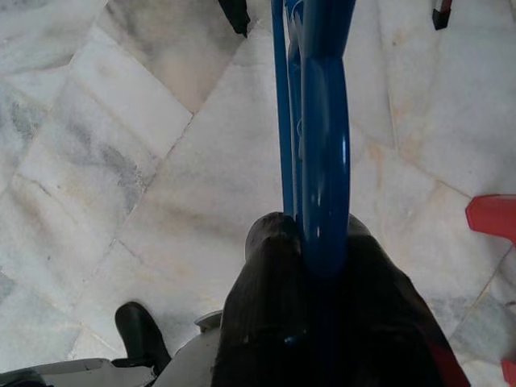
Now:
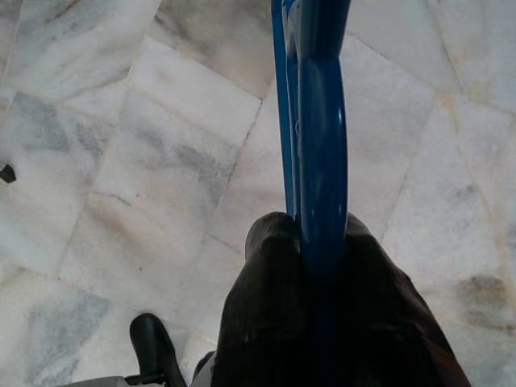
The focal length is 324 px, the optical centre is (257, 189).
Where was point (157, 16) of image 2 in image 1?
[109, 5]
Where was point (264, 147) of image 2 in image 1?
[186, 164]
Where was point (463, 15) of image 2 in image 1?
[414, 66]
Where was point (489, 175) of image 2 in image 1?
[400, 236]
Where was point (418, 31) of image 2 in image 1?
[365, 73]
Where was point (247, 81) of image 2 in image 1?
[183, 93]
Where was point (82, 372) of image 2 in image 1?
out of view
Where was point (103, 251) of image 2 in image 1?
[17, 234]
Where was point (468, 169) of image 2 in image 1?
[381, 226]
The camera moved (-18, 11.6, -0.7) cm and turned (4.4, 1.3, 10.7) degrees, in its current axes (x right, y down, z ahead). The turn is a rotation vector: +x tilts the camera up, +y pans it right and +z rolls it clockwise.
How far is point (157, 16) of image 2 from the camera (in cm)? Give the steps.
Same point in image 1: (109, 5)
Lens distortion: small
With the camera's turn undone = (109, 5) rotated by (-4.4, -1.3, -10.7) degrees = (77, 65)
Disparity in x = 77 − 157 = -80 px
Pixels from centre = 77 − 257 = -180 px
Depth = (focal length × move right − pixels from centre × move ahead) ÷ disparity = (324 × (-18) − (-180) × (-0.7)) ÷ (-80) = (-5832 − 126) ÷ (-80) = -5958 ÷ (-80) = 74.5 cm
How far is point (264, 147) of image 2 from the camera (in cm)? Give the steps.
Same point in image 1: (186, 164)
Lens distortion: small
With the camera's turn undone = (186, 164) rotated by (-4.4, -1.3, -10.7) degrees = (177, 203)
Disparity in x = 177 − 264 = -87 px
Pixels from centre = 177 − 257 = -80 px
Depth = (focal length × move right − pixels from centre × move ahead) ÷ disparity = (324 × (-18) − (-80) × (-0.7)) ÷ (-87) = (-5832 − 56) ÷ (-87) = -5888 ÷ (-87) = 67.7 cm
